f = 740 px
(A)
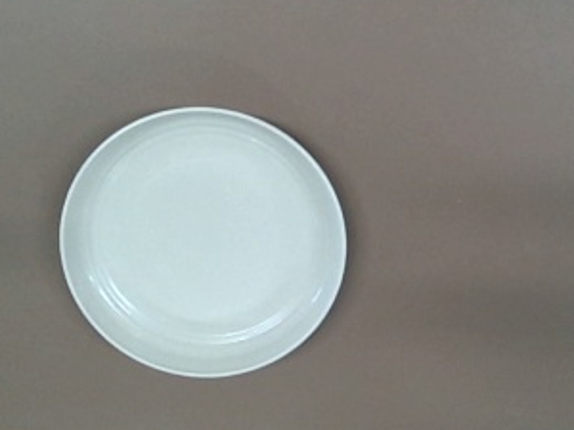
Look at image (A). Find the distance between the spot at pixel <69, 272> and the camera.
535 mm.
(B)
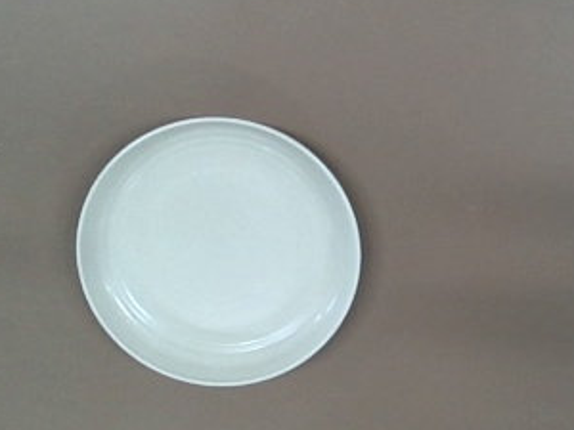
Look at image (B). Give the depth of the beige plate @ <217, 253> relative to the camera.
549 mm.
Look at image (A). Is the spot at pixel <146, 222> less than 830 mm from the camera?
Yes.
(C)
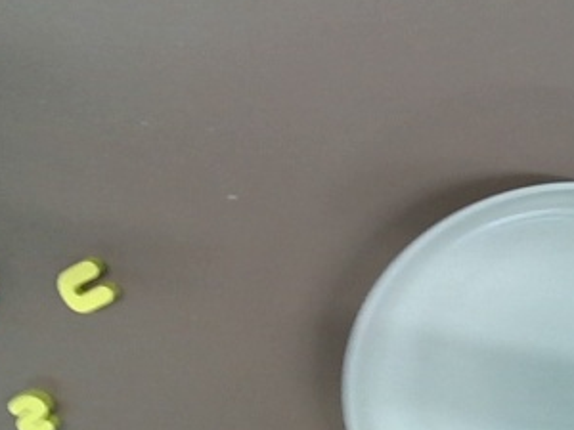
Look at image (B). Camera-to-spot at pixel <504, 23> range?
494 mm.
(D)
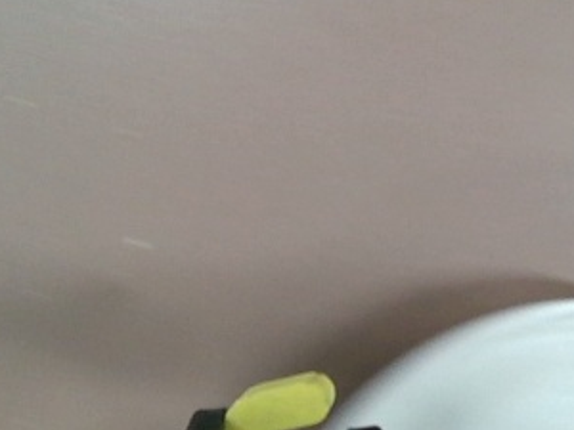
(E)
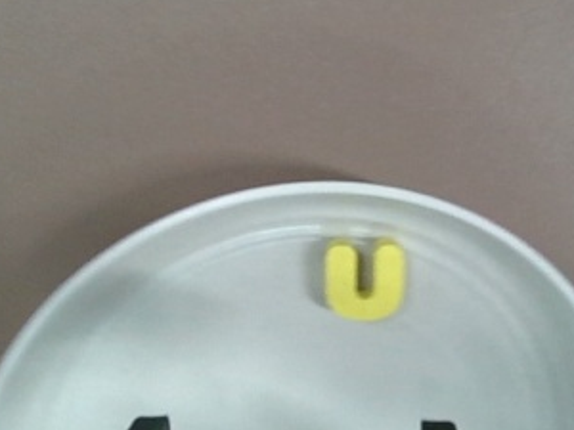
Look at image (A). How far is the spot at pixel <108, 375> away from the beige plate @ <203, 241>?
134 mm.
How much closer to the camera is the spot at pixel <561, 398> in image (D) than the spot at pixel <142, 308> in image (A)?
321 mm.
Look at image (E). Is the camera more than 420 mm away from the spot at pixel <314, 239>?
No.
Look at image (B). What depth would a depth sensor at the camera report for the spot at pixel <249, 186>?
533 mm.
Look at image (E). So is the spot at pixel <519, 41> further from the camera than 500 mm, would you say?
No.
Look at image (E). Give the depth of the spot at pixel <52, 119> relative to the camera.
218 mm.
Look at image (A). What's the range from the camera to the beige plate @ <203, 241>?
547 mm.
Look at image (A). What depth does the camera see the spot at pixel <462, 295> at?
552 mm.
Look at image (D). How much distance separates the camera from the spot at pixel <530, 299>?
241 mm.
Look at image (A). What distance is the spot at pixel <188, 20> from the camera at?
507 mm.
